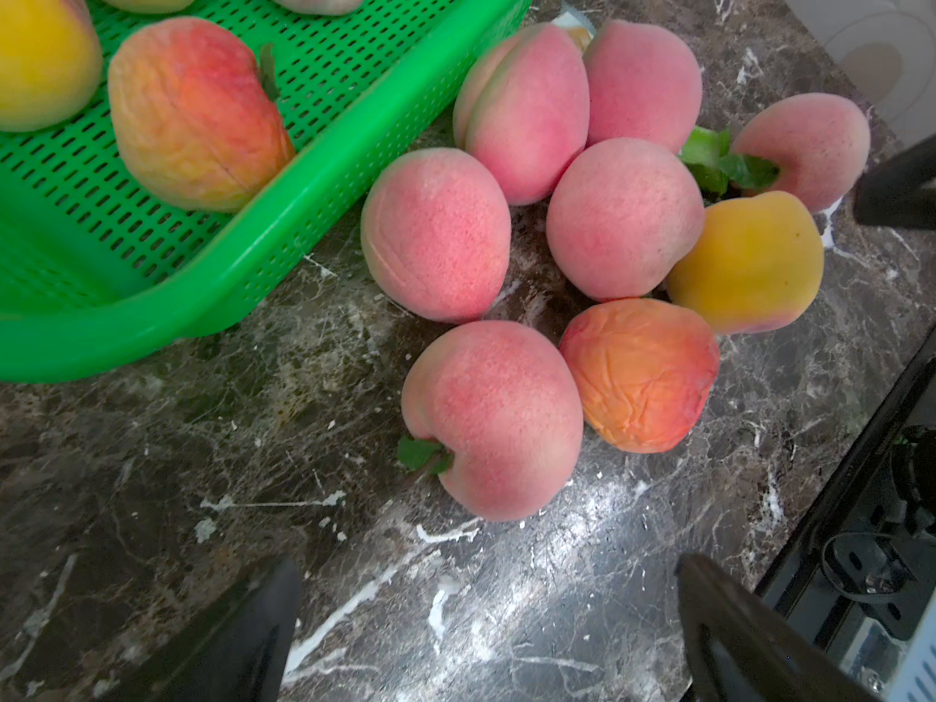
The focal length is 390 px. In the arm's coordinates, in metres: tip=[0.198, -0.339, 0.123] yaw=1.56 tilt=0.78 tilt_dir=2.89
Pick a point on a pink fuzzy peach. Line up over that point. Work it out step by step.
Pink fuzzy peach: at (491, 396)
Spot straight below the gripper: (434, 516)
Error right in the picture ≈ 0.012 m
Error up in the picture ≈ 0.046 m
Picture right, in the arm's axes = (cos(yaw), sin(yaw)) = (cos(1.56), sin(1.56)) = (0.011, 1.000)
Picture up, in the arm's axes = (-sin(yaw), cos(yaw)) = (-1.000, 0.011)
Move = error right × picture right + error up × picture up = 0.012 × (0.011, 1.000) + 0.046 × (-1.000, 0.011) = (-0.046, 0.013) m
Goal = tip + move = (0.198, -0.339) + (-0.046, 0.013) = (0.152, -0.326) m
Length of the move = √((-0.046)² + 0.013²) = 0.048 m
Lined up before the move (within 0.02 m)? 0.048 ≥ 0.02, so no
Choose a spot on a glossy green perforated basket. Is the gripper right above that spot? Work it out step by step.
Glossy green perforated basket: at (74, 274)
Spot straight below the gripper: (434, 516)
Error right in the picture ≈ -0.170 m
Error up in the picture ≈ 0.103 m
Picture right, in the arm's axes = (cos(yaw), sin(yaw)) = (cos(1.56), sin(1.56)) = (0.011, 1.000)
Picture up, in the arm's axes = (-sin(yaw), cos(yaw)) = (-1.000, 0.011)
Move = error right × picture right + error up × picture up = -0.170 × (0.011, 1.000) + 0.103 × (-1.000, 0.011) = (-0.105, -0.169) m
Goal = tip + move = (0.198, -0.339) + (-0.105, -0.169) = (0.093, -0.508) m
Length of the move = √((-0.105)² + (-0.169)²) = 0.199 m
Lined up (within 0.02 m)? 0.199 ≥ 0.02, so no
